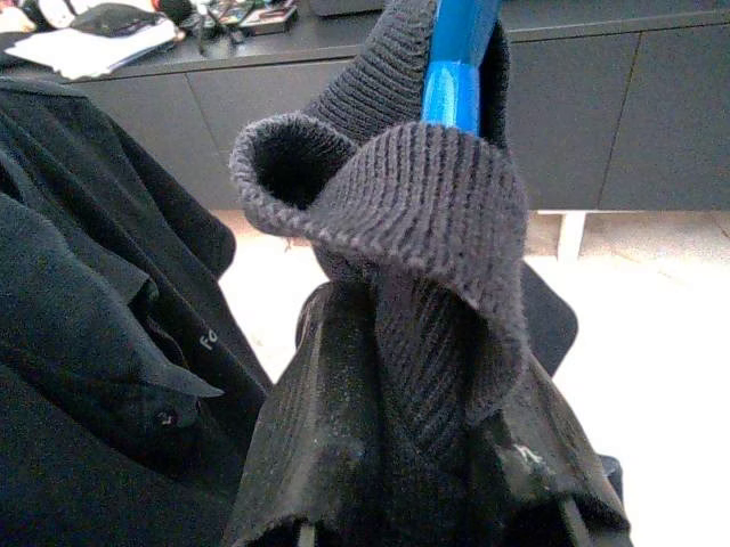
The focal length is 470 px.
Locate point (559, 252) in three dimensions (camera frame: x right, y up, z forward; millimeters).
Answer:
(452, 51, 1092)

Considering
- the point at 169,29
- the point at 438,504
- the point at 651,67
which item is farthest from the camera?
the point at 169,29

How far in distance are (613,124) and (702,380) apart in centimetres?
50.5

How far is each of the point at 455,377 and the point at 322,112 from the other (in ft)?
0.200

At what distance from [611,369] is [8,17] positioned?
1611 millimetres

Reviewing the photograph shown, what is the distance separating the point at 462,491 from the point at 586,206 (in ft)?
3.097

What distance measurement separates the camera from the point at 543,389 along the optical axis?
0.210 feet

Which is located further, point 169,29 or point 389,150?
point 169,29

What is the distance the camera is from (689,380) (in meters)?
0.857

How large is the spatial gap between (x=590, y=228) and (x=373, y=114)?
1213mm

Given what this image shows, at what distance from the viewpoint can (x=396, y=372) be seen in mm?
63

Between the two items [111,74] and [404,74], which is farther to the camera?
[111,74]

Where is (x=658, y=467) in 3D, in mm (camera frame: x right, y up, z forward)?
(482, -324, 762)

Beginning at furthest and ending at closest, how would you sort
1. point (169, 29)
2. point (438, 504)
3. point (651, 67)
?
point (169, 29), point (651, 67), point (438, 504)

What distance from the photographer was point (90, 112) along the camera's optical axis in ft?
0.966

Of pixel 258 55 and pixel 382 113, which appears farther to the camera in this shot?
pixel 258 55

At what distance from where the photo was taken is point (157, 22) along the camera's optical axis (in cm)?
93.5

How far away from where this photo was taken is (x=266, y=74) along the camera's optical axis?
0.843 meters

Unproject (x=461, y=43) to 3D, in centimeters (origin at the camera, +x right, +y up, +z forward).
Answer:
(1.6, 4.1, 8.1)

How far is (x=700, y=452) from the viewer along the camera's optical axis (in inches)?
30.25

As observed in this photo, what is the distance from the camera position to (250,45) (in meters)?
0.860

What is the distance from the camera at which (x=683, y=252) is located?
41.79 inches

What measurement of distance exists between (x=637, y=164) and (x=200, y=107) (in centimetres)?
83.4
